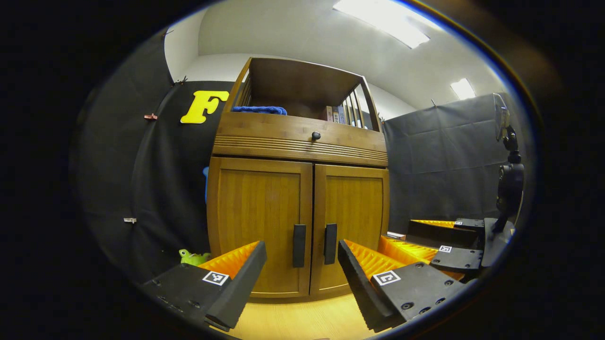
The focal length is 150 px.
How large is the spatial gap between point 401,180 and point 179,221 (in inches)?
65.24

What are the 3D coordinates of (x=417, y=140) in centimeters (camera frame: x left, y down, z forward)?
(-99.7, -30.6, 99.7)

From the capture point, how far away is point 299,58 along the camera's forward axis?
151.2cm

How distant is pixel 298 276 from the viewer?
347mm

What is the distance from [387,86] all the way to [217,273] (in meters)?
2.87

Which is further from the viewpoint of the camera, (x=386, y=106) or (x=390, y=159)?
(x=386, y=106)

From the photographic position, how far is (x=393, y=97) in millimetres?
1989

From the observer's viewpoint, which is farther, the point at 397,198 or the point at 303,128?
the point at 397,198

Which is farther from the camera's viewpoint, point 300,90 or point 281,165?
point 300,90

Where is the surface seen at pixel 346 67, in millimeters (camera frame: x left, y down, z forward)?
(-639, -1702, 1609)

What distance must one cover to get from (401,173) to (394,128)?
51.2 centimetres

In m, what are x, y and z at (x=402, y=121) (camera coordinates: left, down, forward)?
(-0.976, -0.552, 1.155)

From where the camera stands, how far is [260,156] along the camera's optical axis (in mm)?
386

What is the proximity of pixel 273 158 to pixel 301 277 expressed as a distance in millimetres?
410

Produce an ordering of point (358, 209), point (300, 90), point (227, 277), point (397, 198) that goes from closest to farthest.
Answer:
point (227, 277), point (358, 209), point (300, 90), point (397, 198)

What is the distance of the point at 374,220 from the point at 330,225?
180mm

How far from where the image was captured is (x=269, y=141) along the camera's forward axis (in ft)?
1.29

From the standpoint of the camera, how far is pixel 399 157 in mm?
1169

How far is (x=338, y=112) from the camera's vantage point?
2.544ft

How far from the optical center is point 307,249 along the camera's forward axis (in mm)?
363

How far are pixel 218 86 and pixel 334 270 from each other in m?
1.38

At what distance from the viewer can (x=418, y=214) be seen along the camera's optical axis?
892 millimetres

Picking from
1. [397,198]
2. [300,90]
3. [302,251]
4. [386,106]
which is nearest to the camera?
[302,251]
